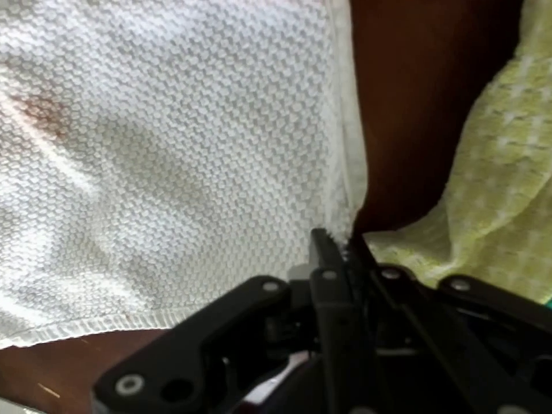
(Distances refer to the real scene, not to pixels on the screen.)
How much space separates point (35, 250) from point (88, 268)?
0.032 metres

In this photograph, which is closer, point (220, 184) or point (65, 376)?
point (220, 184)

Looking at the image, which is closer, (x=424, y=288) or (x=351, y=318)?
(x=351, y=318)

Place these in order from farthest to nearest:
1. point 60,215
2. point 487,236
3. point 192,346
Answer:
point 60,215 → point 487,236 → point 192,346

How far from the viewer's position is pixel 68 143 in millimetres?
206

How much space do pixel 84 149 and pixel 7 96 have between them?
0.041 meters

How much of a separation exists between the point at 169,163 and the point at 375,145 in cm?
10.4

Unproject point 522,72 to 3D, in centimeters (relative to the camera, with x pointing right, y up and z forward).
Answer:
(9.0, 4.9, 15.8)

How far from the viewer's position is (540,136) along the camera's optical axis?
162mm

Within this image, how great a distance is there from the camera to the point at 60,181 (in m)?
0.219

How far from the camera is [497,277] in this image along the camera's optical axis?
172 mm

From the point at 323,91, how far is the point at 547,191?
9.8cm

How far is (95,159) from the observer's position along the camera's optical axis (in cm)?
21.0

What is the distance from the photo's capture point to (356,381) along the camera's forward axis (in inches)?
3.02

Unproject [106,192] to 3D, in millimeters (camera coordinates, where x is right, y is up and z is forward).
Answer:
(-89, 7, 219)

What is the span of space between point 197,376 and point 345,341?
32 millimetres

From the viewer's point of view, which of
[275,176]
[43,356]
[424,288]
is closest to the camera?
[424,288]

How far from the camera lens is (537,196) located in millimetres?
170

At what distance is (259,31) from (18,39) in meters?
0.105

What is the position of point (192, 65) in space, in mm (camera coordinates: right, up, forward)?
(-37, 63, 187)

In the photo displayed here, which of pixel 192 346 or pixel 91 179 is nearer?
pixel 192 346

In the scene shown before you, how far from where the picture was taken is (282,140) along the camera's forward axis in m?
0.202

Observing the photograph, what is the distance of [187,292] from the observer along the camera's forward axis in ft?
0.819
